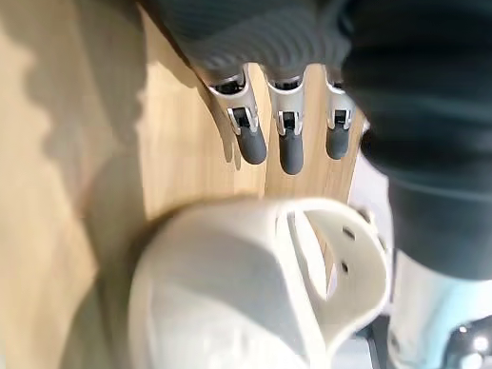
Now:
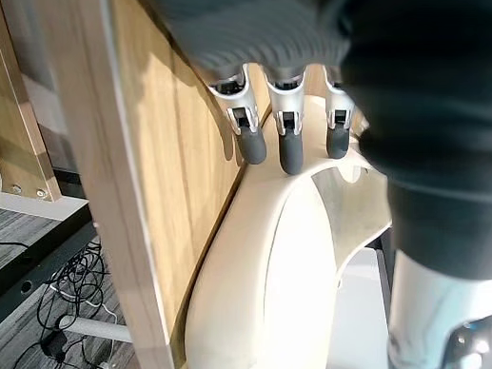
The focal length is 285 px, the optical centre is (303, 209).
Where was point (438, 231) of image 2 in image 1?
on the gripper
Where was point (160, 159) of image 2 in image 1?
moved
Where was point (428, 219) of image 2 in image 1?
on the gripper
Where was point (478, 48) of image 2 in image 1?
on the gripper
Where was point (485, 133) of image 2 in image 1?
on the gripper
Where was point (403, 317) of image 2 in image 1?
on the gripper
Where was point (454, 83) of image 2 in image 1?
on the gripper
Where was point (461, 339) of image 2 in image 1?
on the gripper
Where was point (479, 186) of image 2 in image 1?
on the gripper
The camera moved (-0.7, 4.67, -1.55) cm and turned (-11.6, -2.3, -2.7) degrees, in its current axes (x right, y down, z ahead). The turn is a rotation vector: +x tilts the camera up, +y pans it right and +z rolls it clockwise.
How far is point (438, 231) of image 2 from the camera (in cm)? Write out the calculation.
In image 1: it moves with the camera, so can't triangulate
Depth ≈ 5.8 cm
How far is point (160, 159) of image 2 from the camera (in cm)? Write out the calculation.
In image 1: it moved, so can't triangulate
Depth ≈ 6.4 cm
